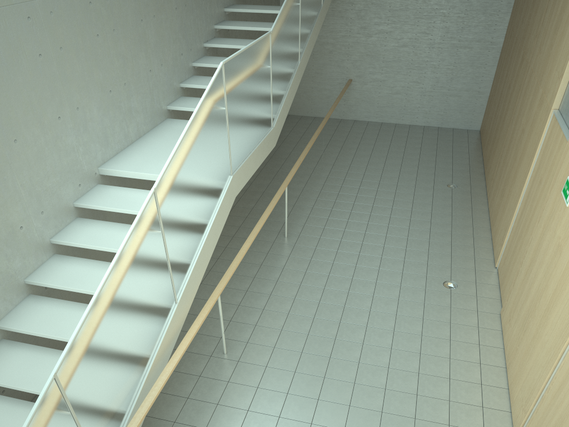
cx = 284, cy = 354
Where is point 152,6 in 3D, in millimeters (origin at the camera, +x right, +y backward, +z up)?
(-1575, -5634, 4157)

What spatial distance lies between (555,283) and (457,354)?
142 cm

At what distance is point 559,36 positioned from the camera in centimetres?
539

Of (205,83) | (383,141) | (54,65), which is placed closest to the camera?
(54,65)

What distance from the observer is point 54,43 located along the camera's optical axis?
14.0ft

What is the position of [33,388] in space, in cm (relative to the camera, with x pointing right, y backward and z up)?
(-204, -383, -28)

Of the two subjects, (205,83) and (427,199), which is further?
(427,199)

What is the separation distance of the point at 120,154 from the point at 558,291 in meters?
4.79

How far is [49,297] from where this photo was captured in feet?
15.7

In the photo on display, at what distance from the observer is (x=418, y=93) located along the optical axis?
34.7ft

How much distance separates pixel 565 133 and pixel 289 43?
11.6 feet

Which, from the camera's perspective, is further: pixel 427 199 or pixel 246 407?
pixel 427 199

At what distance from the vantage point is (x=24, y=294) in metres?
4.46

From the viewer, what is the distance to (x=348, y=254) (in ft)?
22.4

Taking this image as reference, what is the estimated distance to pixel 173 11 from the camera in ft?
20.0

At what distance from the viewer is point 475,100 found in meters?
10.4

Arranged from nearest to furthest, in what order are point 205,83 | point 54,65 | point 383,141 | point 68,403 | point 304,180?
1. point 68,403
2. point 54,65
3. point 205,83
4. point 304,180
5. point 383,141

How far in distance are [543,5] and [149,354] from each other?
7259 mm

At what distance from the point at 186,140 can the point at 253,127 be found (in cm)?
174

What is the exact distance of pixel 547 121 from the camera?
5.28 meters

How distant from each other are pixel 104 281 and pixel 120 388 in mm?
841

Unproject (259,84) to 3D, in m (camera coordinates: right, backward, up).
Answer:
(-0.28, -5.19, 2.97)

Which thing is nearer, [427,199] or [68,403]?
[68,403]
